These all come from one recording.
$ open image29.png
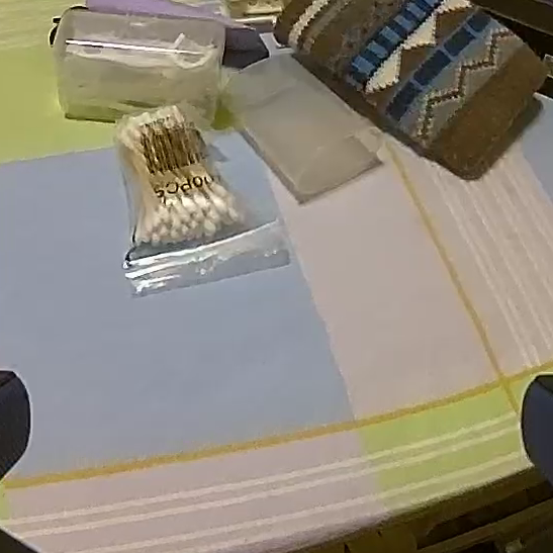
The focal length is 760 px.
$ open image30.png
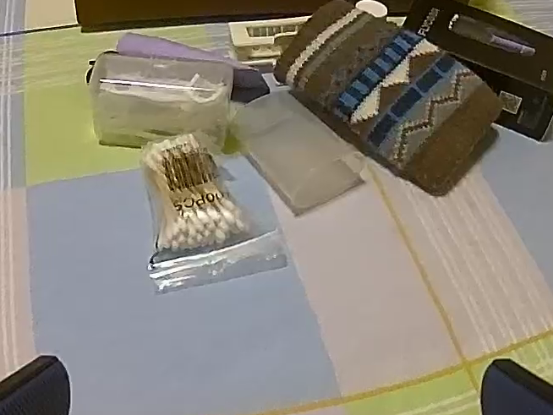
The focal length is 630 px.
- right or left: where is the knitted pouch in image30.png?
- Right.
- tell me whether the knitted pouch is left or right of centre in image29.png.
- Right.
